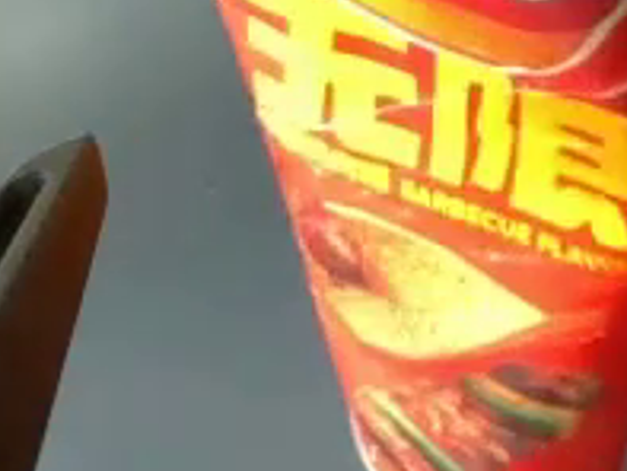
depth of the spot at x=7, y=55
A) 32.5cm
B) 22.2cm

A)

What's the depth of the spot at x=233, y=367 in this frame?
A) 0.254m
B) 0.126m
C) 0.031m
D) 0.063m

A)

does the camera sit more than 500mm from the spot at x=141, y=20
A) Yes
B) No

B)

